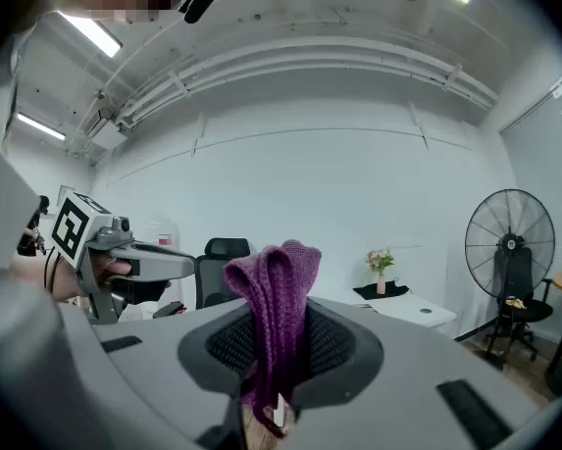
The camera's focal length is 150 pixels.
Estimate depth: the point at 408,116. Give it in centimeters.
110.7 cm.
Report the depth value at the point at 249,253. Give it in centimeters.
114.7 cm.
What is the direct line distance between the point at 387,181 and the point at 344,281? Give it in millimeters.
921 mm.
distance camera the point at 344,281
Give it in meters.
1.058 m.
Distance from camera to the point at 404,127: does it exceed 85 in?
No.
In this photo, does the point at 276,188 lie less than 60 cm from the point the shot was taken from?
No.
